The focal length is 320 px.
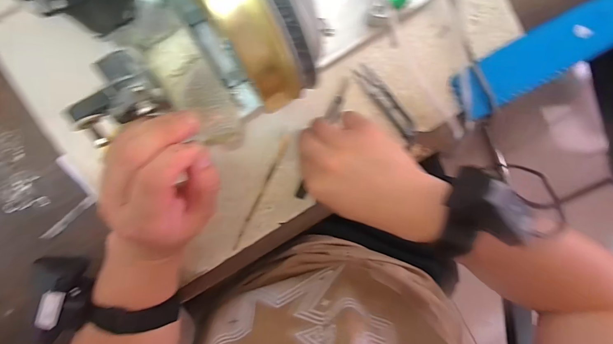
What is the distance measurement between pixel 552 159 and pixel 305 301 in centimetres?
124.2

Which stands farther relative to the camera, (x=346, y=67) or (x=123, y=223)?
(x=346, y=67)

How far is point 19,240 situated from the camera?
1.158 feet

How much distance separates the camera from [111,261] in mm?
301

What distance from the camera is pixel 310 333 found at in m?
0.336

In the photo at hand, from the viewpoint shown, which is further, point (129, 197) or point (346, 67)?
point (346, 67)

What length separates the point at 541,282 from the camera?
0.292 m

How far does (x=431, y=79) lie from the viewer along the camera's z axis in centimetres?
38.9

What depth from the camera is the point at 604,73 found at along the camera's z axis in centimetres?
73.6

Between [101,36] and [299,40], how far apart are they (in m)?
0.225

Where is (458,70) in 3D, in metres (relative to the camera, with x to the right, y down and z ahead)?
(0.181, -0.121, 0.384)

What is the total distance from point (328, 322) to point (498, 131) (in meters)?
1.256

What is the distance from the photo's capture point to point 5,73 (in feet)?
1.112

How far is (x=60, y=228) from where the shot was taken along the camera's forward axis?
1.164 ft

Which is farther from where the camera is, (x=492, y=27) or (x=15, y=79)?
(x=492, y=27)

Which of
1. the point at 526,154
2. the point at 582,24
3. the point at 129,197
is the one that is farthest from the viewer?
the point at 526,154

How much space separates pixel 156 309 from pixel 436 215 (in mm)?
277

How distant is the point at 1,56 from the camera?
1.109 feet

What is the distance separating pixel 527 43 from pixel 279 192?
355 mm

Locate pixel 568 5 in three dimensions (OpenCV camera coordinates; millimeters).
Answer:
(334, -213, 410)

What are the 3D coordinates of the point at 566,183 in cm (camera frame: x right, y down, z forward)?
(94.5, 4.1, 117.3)

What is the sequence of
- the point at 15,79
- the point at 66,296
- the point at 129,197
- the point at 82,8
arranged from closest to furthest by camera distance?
1. the point at 129,197
2. the point at 82,8
3. the point at 66,296
4. the point at 15,79

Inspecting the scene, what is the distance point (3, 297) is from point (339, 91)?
0.440 meters
